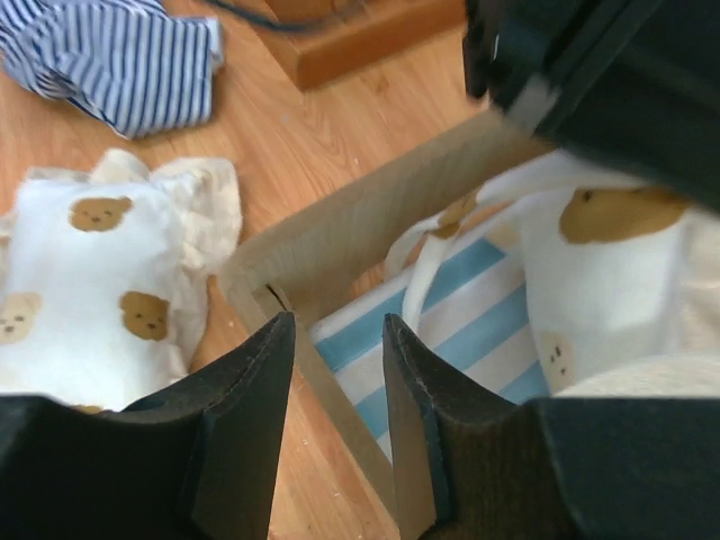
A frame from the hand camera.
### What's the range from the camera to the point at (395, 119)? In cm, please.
About 42.7 centimetres

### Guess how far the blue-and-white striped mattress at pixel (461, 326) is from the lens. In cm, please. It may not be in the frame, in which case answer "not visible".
About 24.9 centimetres

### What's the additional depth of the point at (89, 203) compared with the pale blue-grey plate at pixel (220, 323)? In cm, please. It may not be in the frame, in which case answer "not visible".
not visible

